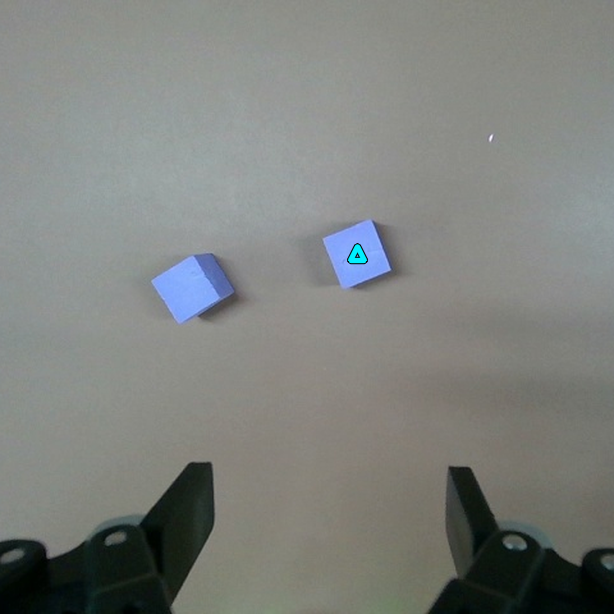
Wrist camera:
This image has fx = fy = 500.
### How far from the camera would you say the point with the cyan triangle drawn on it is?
0.556 m

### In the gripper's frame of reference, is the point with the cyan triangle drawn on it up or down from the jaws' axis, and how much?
0.093 m up

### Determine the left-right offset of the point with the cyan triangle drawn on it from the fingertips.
0.006 m to the right

